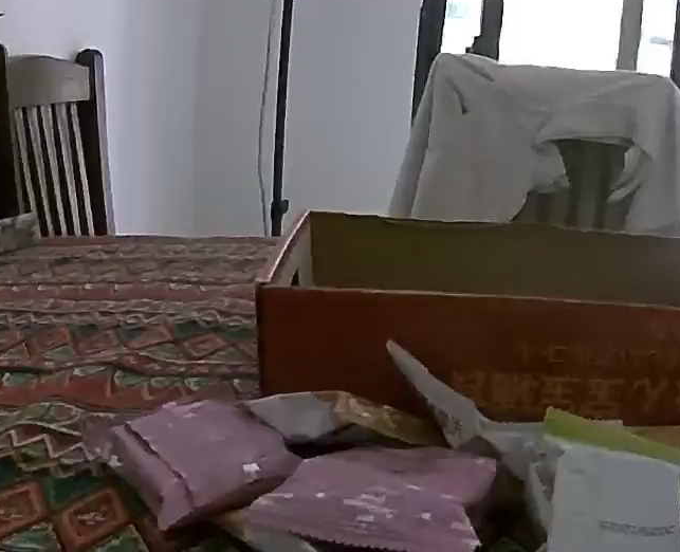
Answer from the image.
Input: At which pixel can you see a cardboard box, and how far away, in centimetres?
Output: (571,350), 35 centimeters
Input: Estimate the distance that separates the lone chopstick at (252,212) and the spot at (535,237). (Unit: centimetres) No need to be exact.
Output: I don't see the lone chopstick anywhere in the frame.
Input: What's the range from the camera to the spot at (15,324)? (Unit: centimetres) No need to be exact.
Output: That's 54 centimeters.
